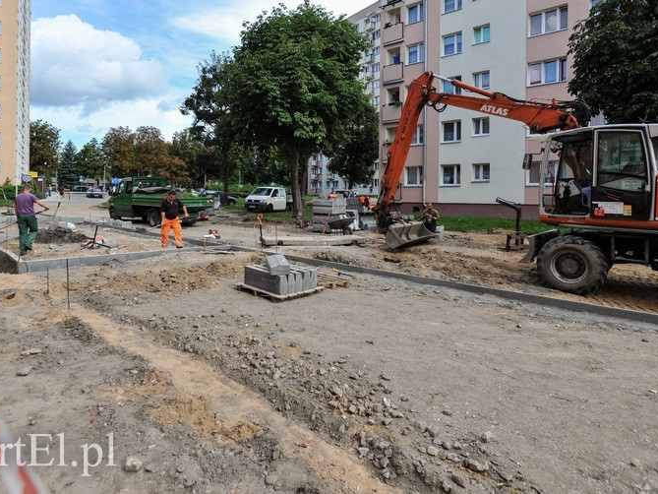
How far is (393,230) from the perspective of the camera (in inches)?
526

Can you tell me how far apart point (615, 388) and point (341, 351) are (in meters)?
2.74

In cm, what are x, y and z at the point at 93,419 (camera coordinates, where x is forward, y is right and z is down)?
(357, -185, 136)

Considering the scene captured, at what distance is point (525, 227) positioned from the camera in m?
20.4

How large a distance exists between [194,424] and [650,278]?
1053 centimetres

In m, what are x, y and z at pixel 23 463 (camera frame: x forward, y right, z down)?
(2.93, -1.99, 1.41)

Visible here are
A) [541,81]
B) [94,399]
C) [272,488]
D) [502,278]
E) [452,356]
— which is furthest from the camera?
[541,81]

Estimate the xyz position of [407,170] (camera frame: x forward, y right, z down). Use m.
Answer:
(30.34, 5.16, -5.01)

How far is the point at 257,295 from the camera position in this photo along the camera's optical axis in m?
7.97

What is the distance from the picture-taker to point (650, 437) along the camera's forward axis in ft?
11.8

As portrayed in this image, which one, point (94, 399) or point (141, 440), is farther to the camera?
point (94, 399)

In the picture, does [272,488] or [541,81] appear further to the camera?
[541,81]

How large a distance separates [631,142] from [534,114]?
10.9 ft

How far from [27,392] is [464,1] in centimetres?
3064

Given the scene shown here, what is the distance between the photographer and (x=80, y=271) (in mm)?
9479

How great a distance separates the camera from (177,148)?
54277 mm

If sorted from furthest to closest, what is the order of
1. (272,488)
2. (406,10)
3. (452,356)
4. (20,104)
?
1. (20,104)
2. (406,10)
3. (452,356)
4. (272,488)

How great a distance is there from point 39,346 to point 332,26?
22.3 m

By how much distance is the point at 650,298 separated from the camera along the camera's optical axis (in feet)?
28.4

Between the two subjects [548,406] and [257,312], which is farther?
[257,312]

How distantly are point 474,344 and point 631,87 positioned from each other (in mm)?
11070

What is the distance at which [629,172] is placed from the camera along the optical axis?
8074 millimetres

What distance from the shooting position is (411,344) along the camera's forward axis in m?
5.66
